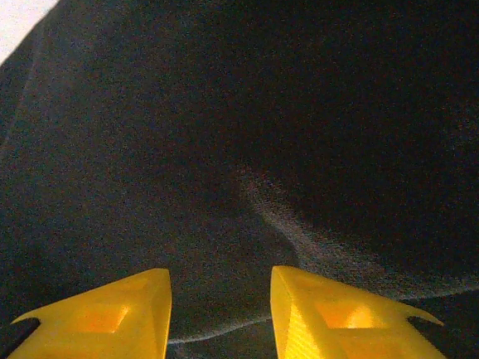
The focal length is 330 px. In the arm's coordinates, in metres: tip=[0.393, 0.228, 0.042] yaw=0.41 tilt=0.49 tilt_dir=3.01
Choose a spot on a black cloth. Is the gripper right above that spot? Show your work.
Black cloth: at (216, 123)
Going straight down, the gripper lands at: (249, 247)
Offset right in the picture ≈ -0.011 m
Offset up in the picture ≈ 0.043 m
Picture right, in the arm's axes = (cos(yaw), sin(yaw)) = (cos(0.41), sin(0.41)) = (0.917, 0.399)
Picture up, in the arm's axes = (-sin(yaw), cos(yaw)) = (-0.399, 0.917)
Move = offset right × picture right + offset up × picture up = -0.011 × (0.917, 0.399) + 0.043 × (-0.399, 0.917) = (-0.027, 0.035) m
Target = tip + move = (0.393, 0.228) + (-0.027, 0.035) = (0.366, 0.263) m
Length of the move = √((-0.027)² + 0.035²) = 0.044 m
Lined up (within 0.02 m)? 0.044 ≥ 0.02, so no
